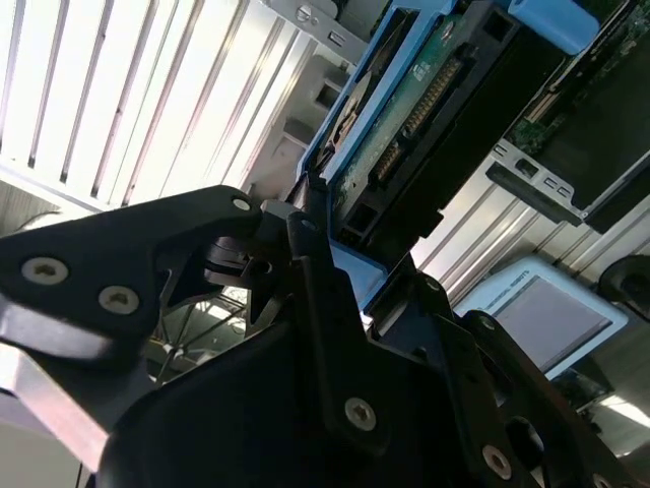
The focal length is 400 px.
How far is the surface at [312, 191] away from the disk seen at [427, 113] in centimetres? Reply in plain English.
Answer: My estimate is 5.2 centimetres.
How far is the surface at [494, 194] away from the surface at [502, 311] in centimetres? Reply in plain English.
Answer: My estimate is 17.5 centimetres.
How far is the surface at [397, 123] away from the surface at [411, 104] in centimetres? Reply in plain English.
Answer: My estimate is 0.7 centimetres.
